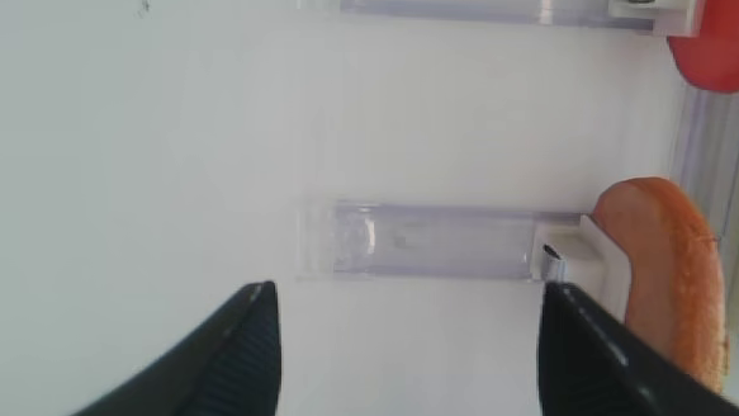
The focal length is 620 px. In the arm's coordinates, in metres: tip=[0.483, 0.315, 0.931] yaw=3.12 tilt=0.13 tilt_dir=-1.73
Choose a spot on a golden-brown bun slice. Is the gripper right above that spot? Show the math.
Golden-brown bun slice: at (674, 312)
Going straight down, the gripper lands at: (399, 144)
Gap right in the image ≈ 0.084 m
Gap up in the image ≈ -0.035 m
Image right, in the arm's axes = (cos(yaw), sin(yaw)) = (cos(3.12), sin(3.12)) = (-1.000, 0.022)
Image up, in the arm's axes = (-sin(yaw), cos(yaw)) = (-0.022, -1.000)
Move = gap right × image right + gap up × image up = 0.084 × (-1.000, 0.022) + (-0.035) × (-0.022, -1.000) = (-0.083, 0.037) m
New position = tip + move = (0.483, 0.315) + (-0.083, 0.037) = (0.400, 0.352) m
Distance to move = √((-0.083)² + 0.037²) = 0.091 m
Lined up (within 0.02 m)? 0.091 ≥ 0.02, so no
